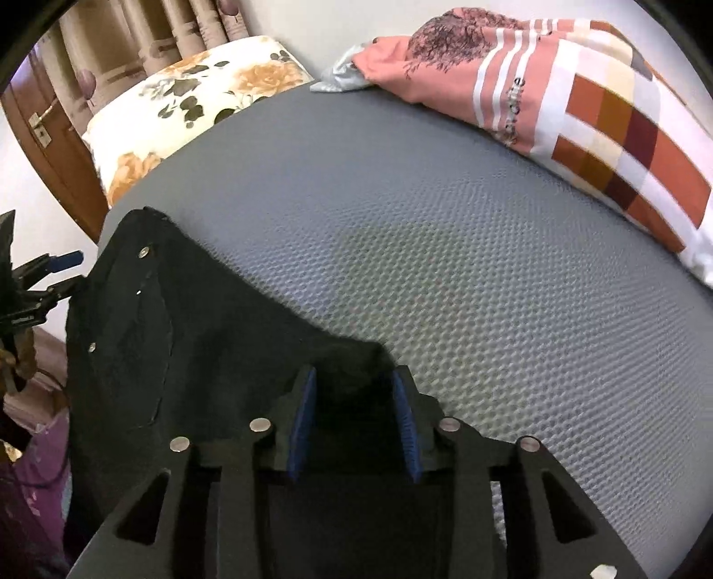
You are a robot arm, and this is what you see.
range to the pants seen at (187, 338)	13.4cm
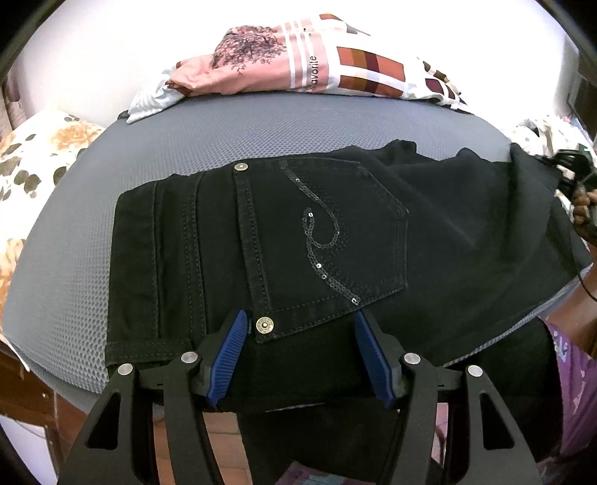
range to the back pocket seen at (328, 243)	14.2cm
